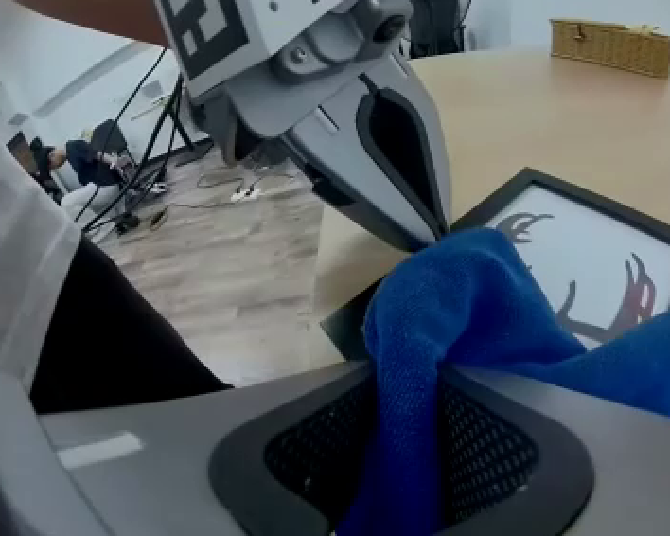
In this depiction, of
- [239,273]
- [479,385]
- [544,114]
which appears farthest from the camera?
[239,273]

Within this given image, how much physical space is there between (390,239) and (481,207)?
0.084 metres

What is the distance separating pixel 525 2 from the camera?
953 millimetres

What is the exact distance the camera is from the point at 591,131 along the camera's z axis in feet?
0.721

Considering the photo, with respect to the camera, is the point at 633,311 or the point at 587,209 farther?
the point at 587,209

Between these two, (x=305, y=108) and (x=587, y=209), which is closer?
(x=305, y=108)

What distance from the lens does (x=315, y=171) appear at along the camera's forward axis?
0.415ft

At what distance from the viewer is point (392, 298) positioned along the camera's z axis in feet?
0.367

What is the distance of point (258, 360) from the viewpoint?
118.2 cm

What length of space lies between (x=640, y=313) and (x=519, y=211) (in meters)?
0.105

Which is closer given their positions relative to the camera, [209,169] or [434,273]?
[434,273]

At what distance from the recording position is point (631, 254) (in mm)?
115

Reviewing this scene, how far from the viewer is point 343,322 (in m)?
0.168

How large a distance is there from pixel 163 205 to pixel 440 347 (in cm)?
298.4

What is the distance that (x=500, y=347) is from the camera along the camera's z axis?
4.03 inches

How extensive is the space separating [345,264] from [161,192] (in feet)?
10.625

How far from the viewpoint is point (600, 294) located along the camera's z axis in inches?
4.41

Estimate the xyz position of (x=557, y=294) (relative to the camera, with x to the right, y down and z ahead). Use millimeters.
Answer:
(117, 18, 124)

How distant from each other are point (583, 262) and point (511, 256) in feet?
0.226

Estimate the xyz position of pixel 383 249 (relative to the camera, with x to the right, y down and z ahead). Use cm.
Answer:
(3.4, -1.3, 20.2)

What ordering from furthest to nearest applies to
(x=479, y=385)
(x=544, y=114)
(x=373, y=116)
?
(x=544, y=114) > (x=373, y=116) > (x=479, y=385)

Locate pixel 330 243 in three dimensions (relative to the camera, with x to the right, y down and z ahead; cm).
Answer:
(-0.4, -1.9, 22.4)

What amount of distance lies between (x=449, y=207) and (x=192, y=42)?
0.480ft
